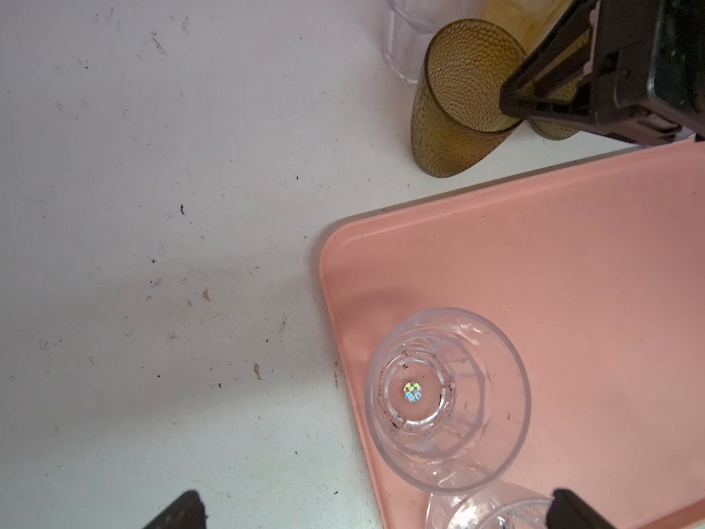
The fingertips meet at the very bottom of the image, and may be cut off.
Aligning the TCP with the tray at <614, 258> requires a shift to the right.
The sideways and vertical offset from the gripper's axis to the dimpled olive-brown tumbler at <474, 56> is 65mm to the right and 123mm up.
Seen from the camera, the tray at <614, 258> lies at a depth of 295mm.
